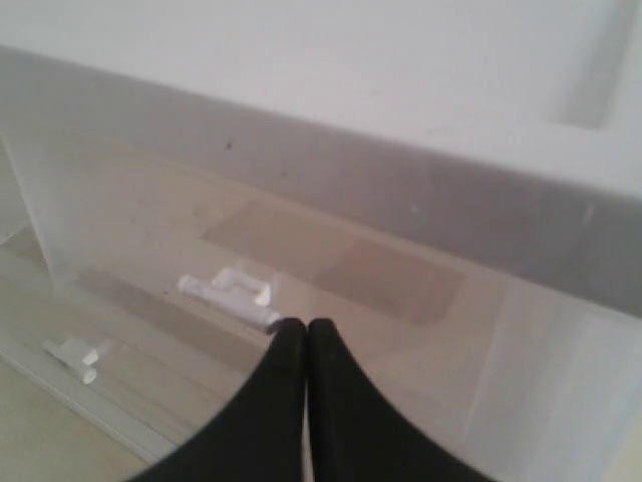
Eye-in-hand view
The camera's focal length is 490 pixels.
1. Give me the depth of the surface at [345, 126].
84 millimeters
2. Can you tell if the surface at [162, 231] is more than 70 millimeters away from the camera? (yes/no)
yes
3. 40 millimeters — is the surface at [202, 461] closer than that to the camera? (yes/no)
no
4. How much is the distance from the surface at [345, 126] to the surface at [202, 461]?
55 millimeters
